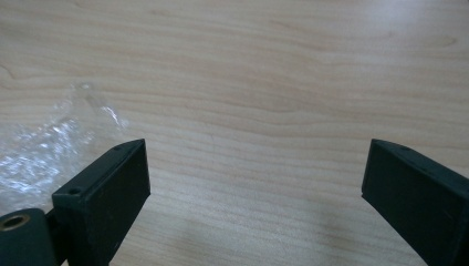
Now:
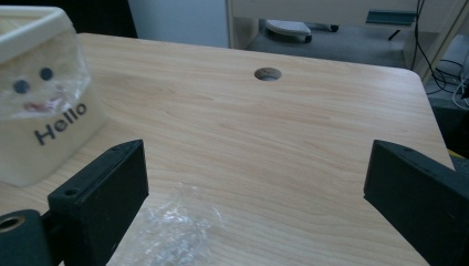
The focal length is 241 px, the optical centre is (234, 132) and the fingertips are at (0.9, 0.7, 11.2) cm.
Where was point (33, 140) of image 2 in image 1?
out of view
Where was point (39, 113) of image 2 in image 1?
out of view
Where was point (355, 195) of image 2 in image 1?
[340, 82]
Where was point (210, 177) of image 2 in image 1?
[128, 78]
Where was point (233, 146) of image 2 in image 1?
[167, 36]
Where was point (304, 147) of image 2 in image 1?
[269, 28]
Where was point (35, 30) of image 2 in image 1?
out of view
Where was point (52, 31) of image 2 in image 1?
out of view
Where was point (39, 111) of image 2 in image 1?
out of view
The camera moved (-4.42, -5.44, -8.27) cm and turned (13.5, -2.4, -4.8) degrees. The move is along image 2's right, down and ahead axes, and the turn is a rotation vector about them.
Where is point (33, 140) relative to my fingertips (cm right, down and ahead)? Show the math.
Same point in image 1: out of view, so can't triangulate
Estimated depth ≈ 25.9 cm
Right of the camera ≈ -21.8 cm
Down from the camera ≈ 0.8 cm
Offset = (right, down, depth) − fingertips = (-21.8, 0.8, 25.9) − (0.9, 0.7, 11.2) = (-22.7, 0.1, 14.7) cm
Is that point where the fingertips would close? no
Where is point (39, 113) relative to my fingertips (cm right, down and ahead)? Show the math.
Same point in image 1: out of view, so can't triangulate
Estimated depth ≈ 24.2 cm
Right of the camera ≈ -19.8 cm
Down from the camera ≈ -1.9 cm
Offset = (right, down, depth) − fingertips = (-19.8, -1.9, 24.2) − (0.9, 0.7, 11.2) = (-20.7, -2.6, 13.0) cm
Is that point where the fingertips would close? no
